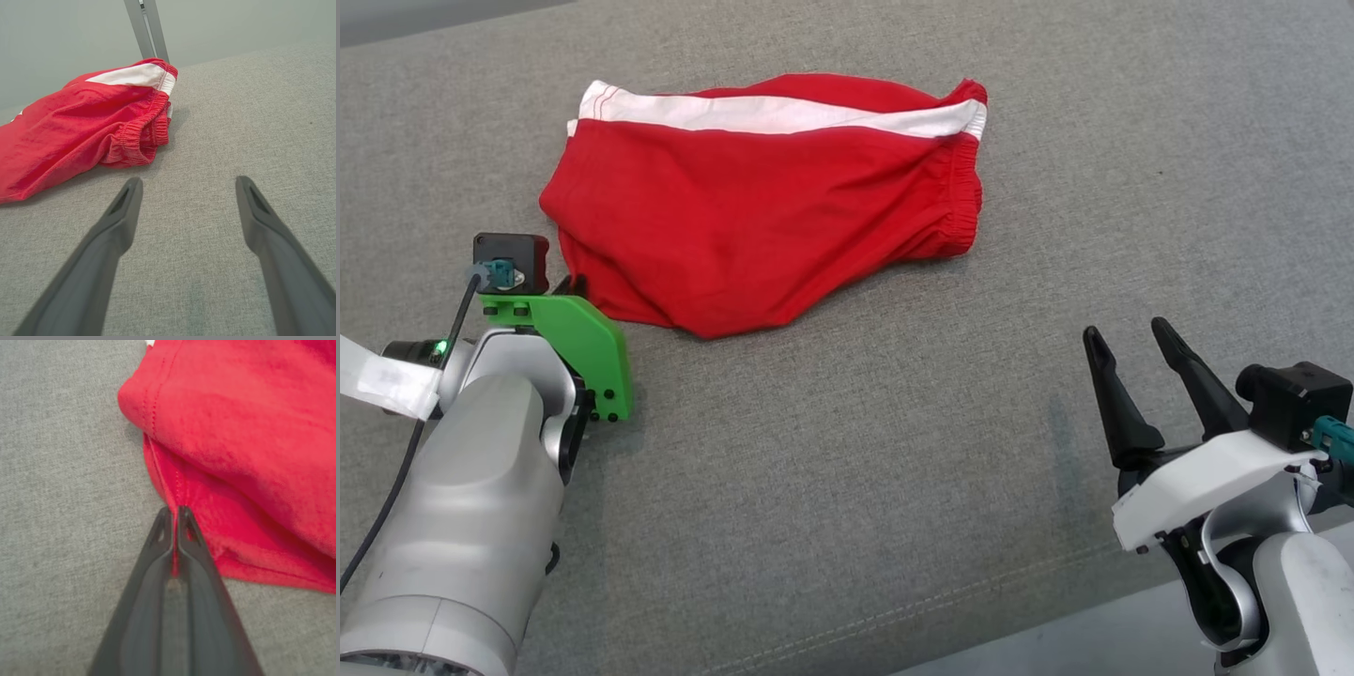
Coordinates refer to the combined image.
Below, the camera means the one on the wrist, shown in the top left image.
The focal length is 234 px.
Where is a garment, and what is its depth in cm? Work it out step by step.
Position in the image: (67, 132)
Edges: (57, 92), (80, 173)
Apparent size = √((80 - 57)² + (173 - 92)²) = 84 px
True size ≈ 9.2 cm
Depth = focal length · true size / apparent size = 234 · 9.2 / 84 = 25.6 cm
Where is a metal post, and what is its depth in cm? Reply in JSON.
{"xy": [141, 25], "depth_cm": 63.6}
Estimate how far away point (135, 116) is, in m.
0.251
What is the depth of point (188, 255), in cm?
18.7
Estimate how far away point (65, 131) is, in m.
0.238
